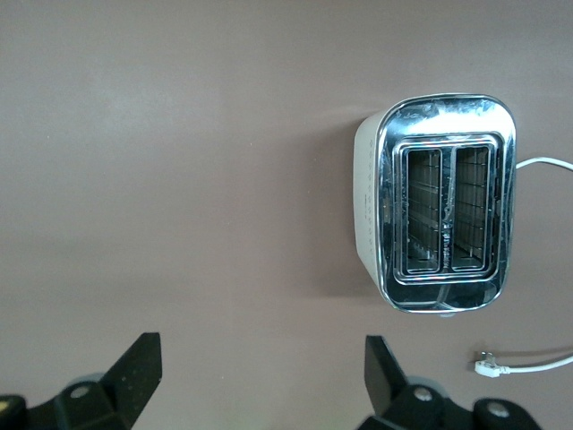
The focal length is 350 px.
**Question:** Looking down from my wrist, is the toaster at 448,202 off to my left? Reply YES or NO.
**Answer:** NO

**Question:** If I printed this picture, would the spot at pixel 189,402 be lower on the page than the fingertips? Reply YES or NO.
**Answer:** YES

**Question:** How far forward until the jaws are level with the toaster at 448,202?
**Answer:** 23.2 cm

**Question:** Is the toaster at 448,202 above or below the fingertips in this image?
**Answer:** Above

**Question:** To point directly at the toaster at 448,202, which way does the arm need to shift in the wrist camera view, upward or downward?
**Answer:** Up

